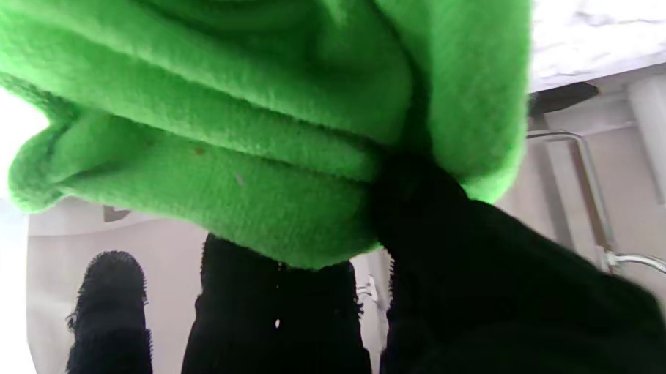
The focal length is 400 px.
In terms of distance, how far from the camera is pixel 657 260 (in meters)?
0.454

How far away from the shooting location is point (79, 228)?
0.526 meters

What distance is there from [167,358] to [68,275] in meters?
0.178

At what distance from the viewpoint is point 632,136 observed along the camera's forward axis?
0.470 meters

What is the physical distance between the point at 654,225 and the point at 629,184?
0.169 feet

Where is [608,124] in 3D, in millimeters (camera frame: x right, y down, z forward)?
(323, -75, 476)

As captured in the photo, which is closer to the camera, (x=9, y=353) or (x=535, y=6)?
(x=535, y=6)

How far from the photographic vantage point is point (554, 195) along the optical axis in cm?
48.5

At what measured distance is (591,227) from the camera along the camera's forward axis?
47.2 cm

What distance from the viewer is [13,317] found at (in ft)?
1.555

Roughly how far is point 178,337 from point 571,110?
21.78 inches

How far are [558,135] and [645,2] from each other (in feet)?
0.944

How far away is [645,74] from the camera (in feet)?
1.508

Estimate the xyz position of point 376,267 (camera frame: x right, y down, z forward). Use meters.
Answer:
(0.056, 0.104, 0.529)

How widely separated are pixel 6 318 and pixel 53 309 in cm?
4.8

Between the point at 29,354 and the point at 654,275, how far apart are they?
2.386 ft

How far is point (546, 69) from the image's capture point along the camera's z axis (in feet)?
1.144

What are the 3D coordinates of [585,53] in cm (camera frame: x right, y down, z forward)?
(20.2, -10.7, 32.1)

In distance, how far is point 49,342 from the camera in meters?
0.494
